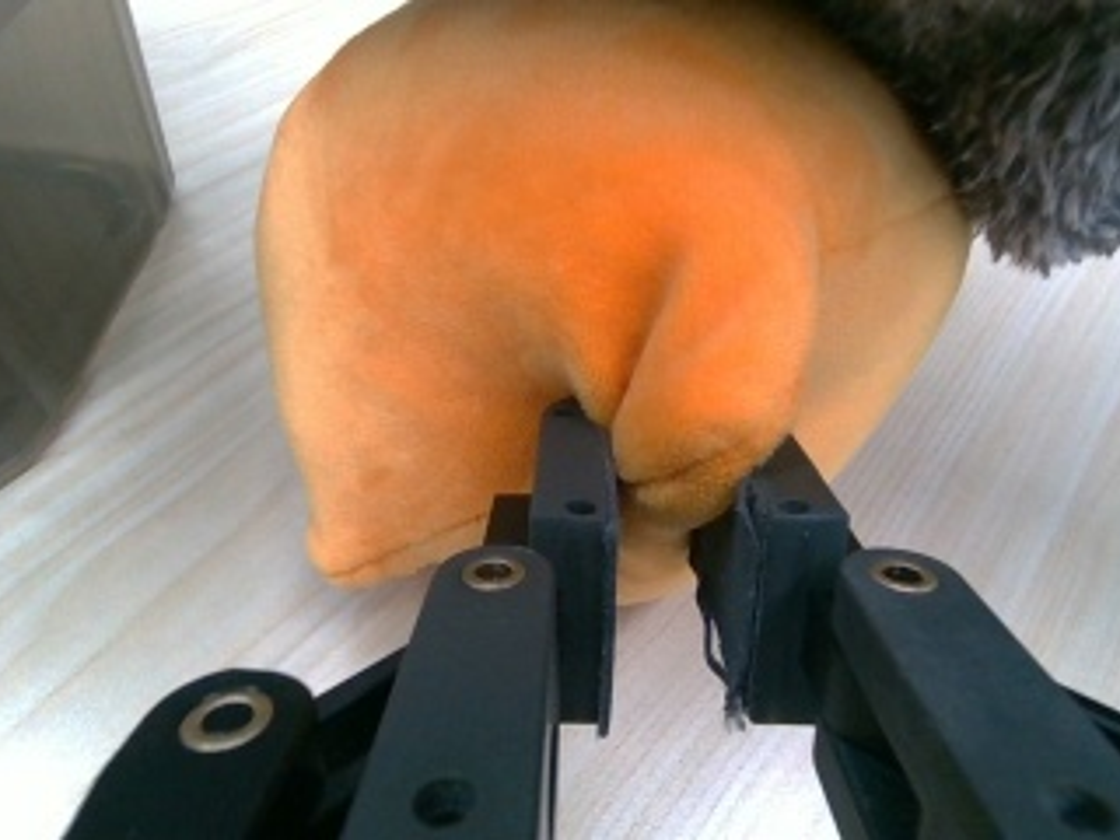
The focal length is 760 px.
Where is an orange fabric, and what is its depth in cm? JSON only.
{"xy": [610, 208], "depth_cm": 8.2}
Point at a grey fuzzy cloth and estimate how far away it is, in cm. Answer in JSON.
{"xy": [1044, 68], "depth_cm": 10.2}
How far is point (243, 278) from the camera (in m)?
0.211
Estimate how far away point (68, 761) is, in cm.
13.9
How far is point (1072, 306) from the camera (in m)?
0.244
